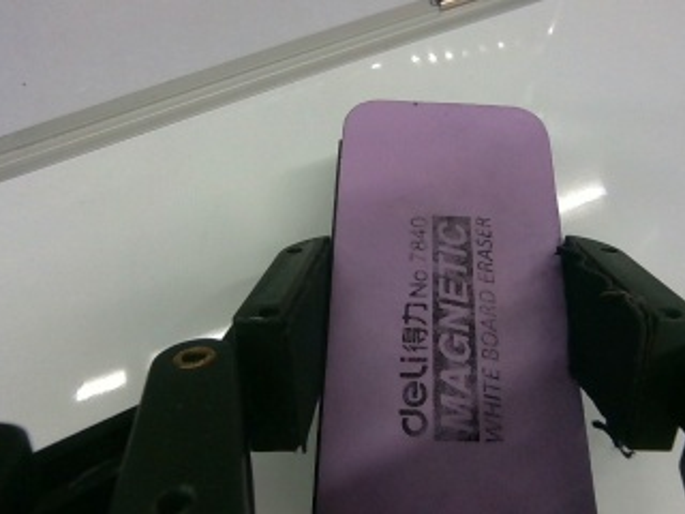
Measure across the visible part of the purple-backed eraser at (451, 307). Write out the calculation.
Physical span ≈ 4.3 cm
Edges: (332, 307), (564, 307)
Span in the image = 564 − 332 = 232 px
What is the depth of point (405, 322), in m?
0.083
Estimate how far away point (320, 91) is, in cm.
16.0
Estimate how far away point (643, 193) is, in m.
0.144
